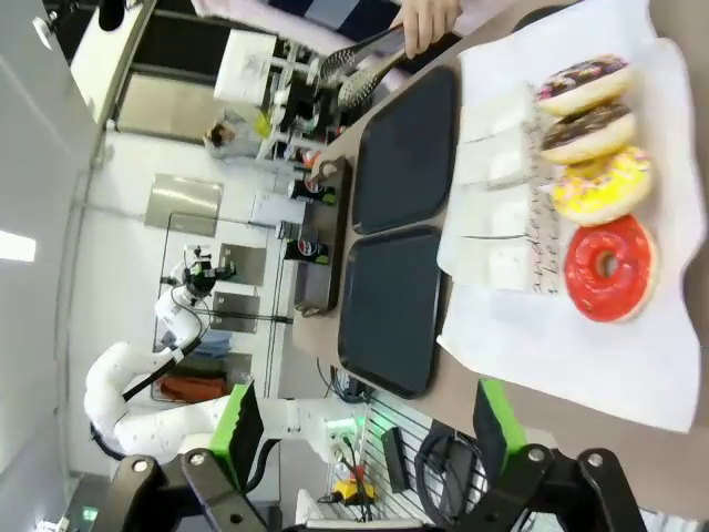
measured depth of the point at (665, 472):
0.22 m
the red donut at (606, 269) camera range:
0.28 m
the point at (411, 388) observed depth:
0.55 m
